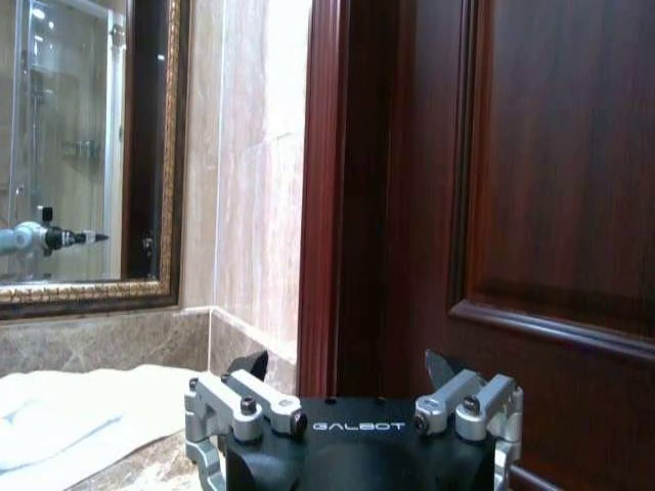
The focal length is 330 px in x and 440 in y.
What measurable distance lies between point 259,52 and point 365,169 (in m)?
0.34

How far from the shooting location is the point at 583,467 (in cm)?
34.2

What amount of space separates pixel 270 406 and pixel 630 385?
1.204 feet

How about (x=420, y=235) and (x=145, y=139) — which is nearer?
(x=420, y=235)

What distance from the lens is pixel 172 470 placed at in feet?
1.61

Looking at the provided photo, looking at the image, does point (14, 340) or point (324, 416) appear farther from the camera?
point (14, 340)

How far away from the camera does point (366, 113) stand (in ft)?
1.66

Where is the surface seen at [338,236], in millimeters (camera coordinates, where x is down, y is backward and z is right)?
(-15, -488, 11)

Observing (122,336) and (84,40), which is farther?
(84,40)

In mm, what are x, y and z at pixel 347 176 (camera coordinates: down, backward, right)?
(-81, -489, 25)

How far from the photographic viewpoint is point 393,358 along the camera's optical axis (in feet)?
1.73

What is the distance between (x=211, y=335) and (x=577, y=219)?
0.73 metres

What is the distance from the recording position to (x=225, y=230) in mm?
782

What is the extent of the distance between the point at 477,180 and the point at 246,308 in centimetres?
48.5

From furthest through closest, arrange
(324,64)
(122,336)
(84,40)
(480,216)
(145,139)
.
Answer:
1. (84,40)
2. (145,139)
3. (122,336)
4. (324,64)
5. (480,216)

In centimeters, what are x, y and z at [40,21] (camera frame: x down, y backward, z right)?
(-95.0, -184.5, -161.1)

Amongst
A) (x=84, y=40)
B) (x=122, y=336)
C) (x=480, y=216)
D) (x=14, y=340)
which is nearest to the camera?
(x=480, y=216)

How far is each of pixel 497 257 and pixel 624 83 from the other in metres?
0.17

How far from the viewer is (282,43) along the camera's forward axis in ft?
2.04

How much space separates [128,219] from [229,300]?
1.13 m

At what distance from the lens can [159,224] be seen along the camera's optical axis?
0.72 metres

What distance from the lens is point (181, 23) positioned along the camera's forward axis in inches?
28.68

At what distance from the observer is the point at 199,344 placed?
789mm
